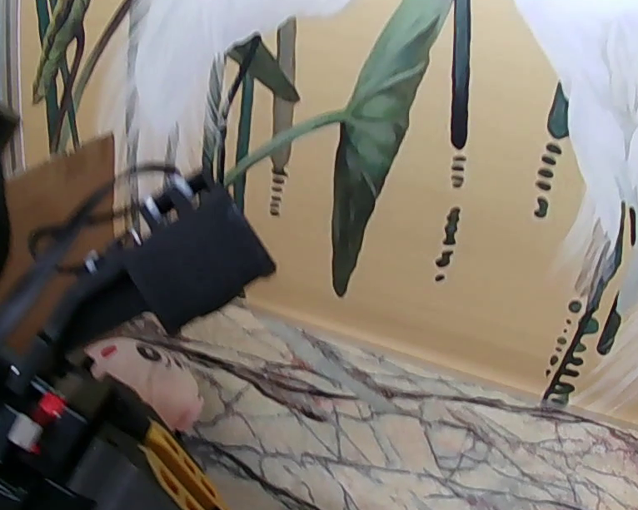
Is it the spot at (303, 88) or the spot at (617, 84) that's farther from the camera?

the spot at (303, 88)

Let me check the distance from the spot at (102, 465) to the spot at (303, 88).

0.467 m

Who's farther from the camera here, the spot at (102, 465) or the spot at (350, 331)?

the spot at (350, 331)

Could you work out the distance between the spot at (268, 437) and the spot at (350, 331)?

0.203 m

